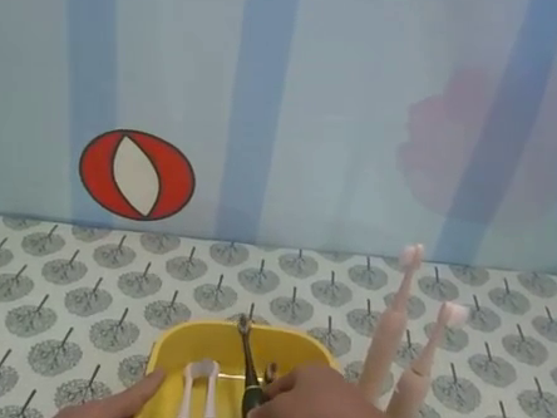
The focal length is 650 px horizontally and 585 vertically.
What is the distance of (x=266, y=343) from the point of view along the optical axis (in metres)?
0.64

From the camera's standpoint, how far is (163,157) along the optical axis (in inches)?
30.31

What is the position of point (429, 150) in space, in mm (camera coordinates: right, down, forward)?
(178, -77, 768)

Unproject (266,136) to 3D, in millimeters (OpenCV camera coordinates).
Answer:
(-14, -93, 749)

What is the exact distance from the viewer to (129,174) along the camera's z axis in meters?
0.79

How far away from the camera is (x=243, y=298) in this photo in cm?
73.9

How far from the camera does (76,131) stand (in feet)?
2.48

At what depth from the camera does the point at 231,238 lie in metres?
0.83

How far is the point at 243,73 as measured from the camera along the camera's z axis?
70.4 centimetres

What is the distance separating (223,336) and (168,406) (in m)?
0.09

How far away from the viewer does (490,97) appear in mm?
725

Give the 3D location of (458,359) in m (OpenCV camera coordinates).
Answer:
(0.192, 0.178, 0.704)

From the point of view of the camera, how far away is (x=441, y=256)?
858 mm
